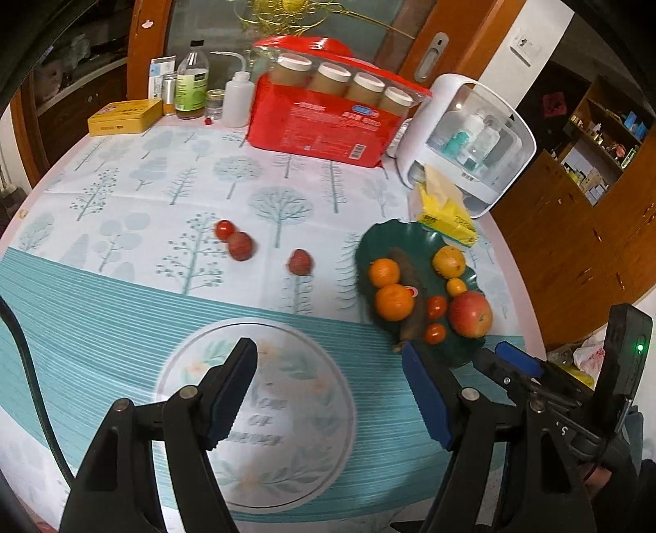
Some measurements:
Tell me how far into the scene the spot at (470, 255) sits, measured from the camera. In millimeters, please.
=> It's 463 mm away.
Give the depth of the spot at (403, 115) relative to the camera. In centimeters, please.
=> Roughly 39.1 cm.
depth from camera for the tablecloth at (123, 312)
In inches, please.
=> 8.2 in.
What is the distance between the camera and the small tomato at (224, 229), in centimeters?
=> It's 28.3 cm away.
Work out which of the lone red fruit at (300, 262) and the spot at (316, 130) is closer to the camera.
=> Looks like the lone red fruit at (300, 262).
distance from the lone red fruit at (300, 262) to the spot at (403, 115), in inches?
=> It comes to 14.0 in.
